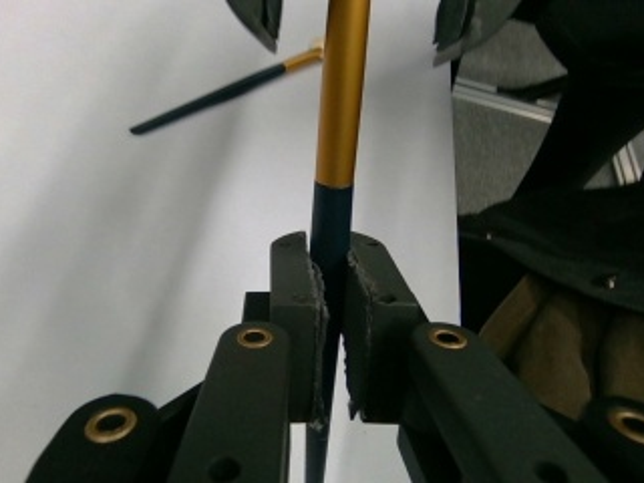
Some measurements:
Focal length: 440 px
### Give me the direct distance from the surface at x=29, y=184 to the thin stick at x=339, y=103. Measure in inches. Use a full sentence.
The actual distance between the surface at x=29, y=184 and the thin stick at x=339, y=103 is close to 7.8 inches.

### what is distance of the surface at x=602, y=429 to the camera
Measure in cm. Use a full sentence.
From where the picture was taken, the surface at x=602, y=429 is about 5.9 centimetres away.

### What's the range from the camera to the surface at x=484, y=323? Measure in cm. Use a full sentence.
The range from the camera to the surface at x=484, y=323 is 34.5 centimetres.

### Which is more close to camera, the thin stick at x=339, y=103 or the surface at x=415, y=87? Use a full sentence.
In this photo, of the thin stick at x=339, y=103 and the surface at x=415, y=87, the one closer to the camera is the thin stick at x=339, y=103.

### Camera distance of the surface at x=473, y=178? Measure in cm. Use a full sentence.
Along the camera's viewing axis, the surface at x=473, y=178 is 115.6 centimetres out.

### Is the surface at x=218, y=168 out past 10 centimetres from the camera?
yes

